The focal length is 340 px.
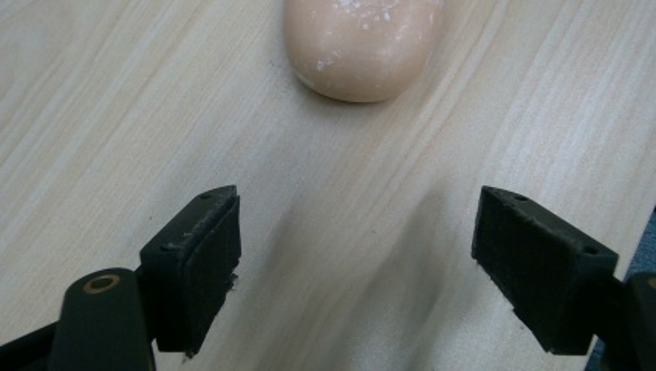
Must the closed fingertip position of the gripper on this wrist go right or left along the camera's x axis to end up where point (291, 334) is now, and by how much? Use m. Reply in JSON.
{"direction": "left", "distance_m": 0.023}

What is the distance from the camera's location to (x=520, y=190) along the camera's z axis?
0.124m

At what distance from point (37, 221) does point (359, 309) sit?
0.438 feet

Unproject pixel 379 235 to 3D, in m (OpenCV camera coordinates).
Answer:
(0.019, 0.018, 0.123)

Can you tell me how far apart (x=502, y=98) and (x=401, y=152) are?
0.044 metres

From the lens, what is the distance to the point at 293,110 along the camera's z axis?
0.438 feet

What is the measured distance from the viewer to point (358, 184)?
127 millimetres

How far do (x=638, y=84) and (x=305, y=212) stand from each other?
0.135 m

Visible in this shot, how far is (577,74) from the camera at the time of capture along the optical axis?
5.05 inches

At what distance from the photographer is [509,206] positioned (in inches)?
3.18

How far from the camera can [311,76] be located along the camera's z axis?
0.403ft

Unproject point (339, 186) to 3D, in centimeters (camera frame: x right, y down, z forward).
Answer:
(0.4, 0.0, 12.7)

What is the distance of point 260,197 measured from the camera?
129 millimetres

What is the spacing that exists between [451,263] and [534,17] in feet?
0.339

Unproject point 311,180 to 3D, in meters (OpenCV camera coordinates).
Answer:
(-0.006, -0.002, 0.128)

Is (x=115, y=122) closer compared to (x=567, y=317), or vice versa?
(x=567, y=317)

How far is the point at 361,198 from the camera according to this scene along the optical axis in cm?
12.6

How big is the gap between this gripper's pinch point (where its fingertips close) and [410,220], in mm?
24

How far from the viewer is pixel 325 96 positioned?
136mm

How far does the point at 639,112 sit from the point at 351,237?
117mm

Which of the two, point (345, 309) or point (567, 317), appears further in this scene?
point (345, 309)

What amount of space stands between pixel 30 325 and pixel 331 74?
149 millimetres

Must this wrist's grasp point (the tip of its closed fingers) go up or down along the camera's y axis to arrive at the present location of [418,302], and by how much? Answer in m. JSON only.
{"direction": "down", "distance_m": 0.035}

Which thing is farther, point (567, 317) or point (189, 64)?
point (189, 64)

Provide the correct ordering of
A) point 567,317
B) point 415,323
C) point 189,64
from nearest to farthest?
point 567,317, point 415,323, point 189,64

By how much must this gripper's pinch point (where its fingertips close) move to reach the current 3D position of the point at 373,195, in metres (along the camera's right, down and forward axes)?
(0.007, -0.004, 0.012)

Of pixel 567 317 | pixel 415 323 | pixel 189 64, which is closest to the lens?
pixel 567 317
